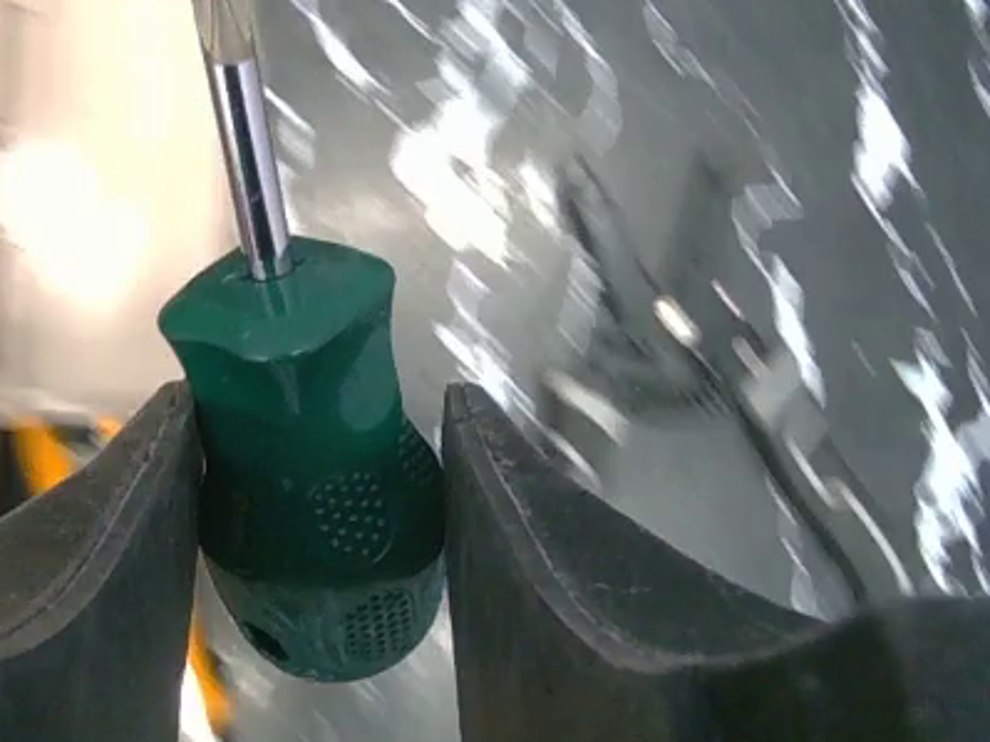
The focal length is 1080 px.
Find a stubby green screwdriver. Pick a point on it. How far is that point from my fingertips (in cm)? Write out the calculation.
Where the fingertips would meet: pixel (280, 397), depth ~ 14.9 cm
Stubby green screwdriver: pixel (306, 482), depth ~ 12.5 cm
Forward = object depth - fingertip depth = 12.5 - 14.9 = -2.4 cm
Right of the fingertips ~ 0.4 cm
Down from the fingertips ~ 0.7 cm
Total distance = sqrt(forward**2 + right**2 + down**2) = sqrt((-2.4)**2 + 0.4**2 + 0.7**2) = 2.5 cm
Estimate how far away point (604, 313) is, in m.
0.30
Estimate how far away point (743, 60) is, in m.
0.31
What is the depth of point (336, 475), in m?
0.12
